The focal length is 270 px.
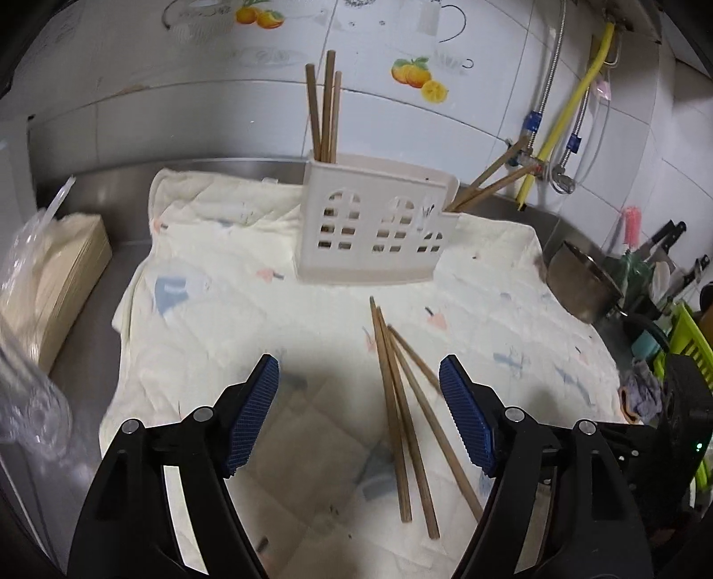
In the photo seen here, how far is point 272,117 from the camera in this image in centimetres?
30.0

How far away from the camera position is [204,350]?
0.697ft

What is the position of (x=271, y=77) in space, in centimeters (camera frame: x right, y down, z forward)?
(-11.2, -26.9, 26.1)

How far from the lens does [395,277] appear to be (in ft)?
1.145

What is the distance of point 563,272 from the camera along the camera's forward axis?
413 millimetres

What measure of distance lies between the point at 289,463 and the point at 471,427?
14.2 centimetres

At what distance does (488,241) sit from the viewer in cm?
49.5

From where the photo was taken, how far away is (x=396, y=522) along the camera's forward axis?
0.452 ft

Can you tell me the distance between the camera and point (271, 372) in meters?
0.106

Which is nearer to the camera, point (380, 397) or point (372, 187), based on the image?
point (380, 397)

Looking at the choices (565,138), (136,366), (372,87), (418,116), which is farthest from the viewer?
(565,138)

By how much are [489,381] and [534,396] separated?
0.066 meters

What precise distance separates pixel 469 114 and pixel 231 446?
1.628 ft

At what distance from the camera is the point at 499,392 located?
0.246 m

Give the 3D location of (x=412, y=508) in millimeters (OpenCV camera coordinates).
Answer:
(39, 159, 148)

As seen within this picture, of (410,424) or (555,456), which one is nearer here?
(555,456)

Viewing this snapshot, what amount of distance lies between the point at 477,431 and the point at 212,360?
21.3 cm
